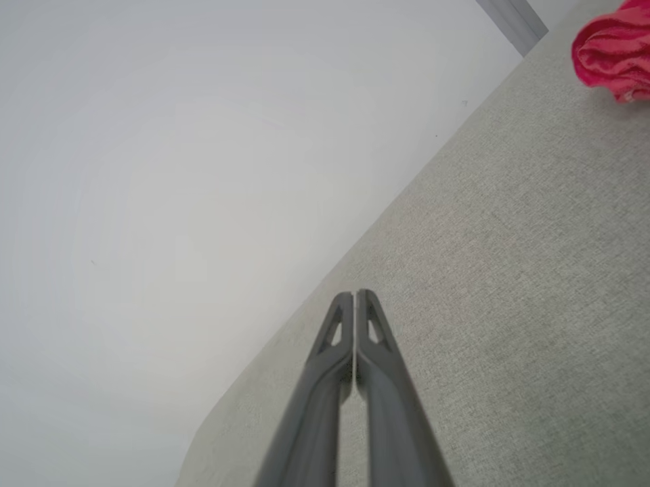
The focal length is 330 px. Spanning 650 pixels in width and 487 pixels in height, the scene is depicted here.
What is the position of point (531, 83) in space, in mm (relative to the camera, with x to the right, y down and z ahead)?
(197, -153, 301)

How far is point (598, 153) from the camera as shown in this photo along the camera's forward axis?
0.197 meters

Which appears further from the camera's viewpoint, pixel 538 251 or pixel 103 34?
pixel 103 34

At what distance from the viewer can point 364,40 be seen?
442mm

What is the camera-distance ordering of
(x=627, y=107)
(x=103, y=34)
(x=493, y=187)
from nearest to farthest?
1. (x=627, y=107)
2. (x=493, y=187)
3. (x=103, y=34)

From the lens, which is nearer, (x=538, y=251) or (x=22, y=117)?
(x=538, y=251)

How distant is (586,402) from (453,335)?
0.086 metres

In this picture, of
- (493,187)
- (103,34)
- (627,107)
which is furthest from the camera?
(103,34)

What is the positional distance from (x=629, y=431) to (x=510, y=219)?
143 mm

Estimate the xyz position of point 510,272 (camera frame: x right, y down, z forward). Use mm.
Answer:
(120, 19, 208)

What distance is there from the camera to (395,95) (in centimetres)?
47.3

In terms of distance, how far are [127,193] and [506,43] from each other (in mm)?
594

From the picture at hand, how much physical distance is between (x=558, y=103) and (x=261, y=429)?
1.495 ft

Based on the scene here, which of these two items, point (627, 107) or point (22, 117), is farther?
point (22, 117)

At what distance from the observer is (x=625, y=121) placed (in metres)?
0.191

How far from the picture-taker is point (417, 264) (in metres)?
0.297

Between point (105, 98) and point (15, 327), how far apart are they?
1.406 ft

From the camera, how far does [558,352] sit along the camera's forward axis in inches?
6.42

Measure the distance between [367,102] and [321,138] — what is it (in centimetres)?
8.2

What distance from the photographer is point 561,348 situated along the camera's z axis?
0.162 metres

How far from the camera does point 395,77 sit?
0.463 m

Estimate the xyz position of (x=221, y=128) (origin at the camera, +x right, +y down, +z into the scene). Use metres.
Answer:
(-0.143, -0.159, 0.472)

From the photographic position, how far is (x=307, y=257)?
0.569m
